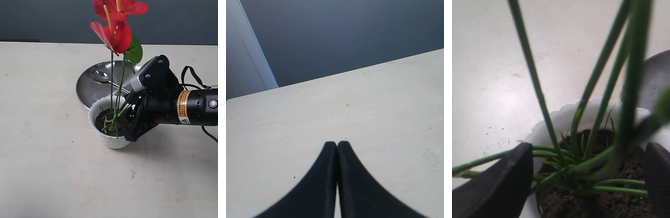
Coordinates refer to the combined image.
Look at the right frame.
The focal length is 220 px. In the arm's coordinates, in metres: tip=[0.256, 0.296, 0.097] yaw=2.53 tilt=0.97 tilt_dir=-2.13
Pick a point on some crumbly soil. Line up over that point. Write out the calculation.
Crumbly soil: pixel (628, 195)
Spot straight below the gripper: (593, 186)
Error right in the picture ~ 0.026 m
Error up in the picture ~ -0.005 m
Picture right, in the arm's axes = (cos(yaw), sin(yaw)) = (cos(2.53), sin(2.53)) = (-0.819, 0.574)
Picture up, in the arm's axes = (-sin(yaw), cos(yaw)) = (-0.574, -0.819)
Move = error right * picture right + error up * picture up = 0.026 * (-0.819, 0.574) + (-0.005) * (-0.574, -0.819) = (-0.018, 0.019) m
New position = tip + move = (0.256, 0.296) + (-0.018, 0.019) = (0.238, 0.315) m
Length of the move = sqrt((-0.018)**2 + 0.019**2) = 0.026 m
Lined up before moving (within 0.02 m)? 0.026 >= 0.02, so no
